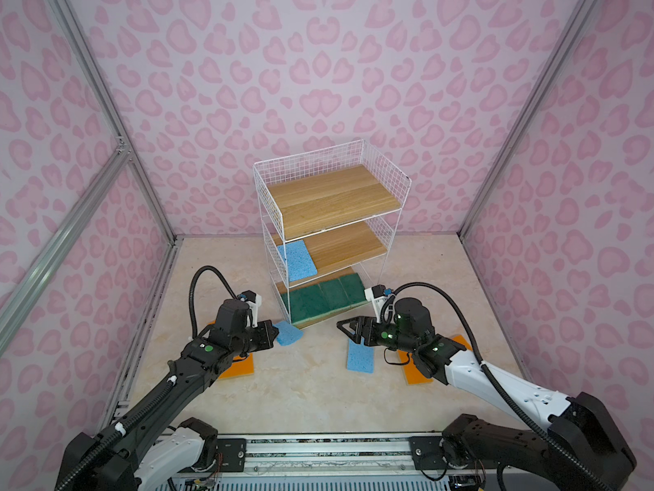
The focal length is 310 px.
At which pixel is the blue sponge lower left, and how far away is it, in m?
(300, 263), 0.804 m
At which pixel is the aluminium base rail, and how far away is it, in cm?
(391, 454), 76.2 cm
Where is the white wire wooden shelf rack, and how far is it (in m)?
(325, 213), 0.700 m
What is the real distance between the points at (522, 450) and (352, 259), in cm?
50.6
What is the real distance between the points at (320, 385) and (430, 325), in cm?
38.0
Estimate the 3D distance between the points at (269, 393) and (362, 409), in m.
0.258
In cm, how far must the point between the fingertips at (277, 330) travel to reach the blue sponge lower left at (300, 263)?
19.2
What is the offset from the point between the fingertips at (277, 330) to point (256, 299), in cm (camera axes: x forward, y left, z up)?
-5.2, 5.0, 9.1
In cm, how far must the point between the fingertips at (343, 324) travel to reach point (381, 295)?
13.4
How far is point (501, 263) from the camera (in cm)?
105.4
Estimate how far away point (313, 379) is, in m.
0.871
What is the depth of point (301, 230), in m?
0.663
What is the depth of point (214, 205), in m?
1.160
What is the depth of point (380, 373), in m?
0.885
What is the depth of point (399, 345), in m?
0.687
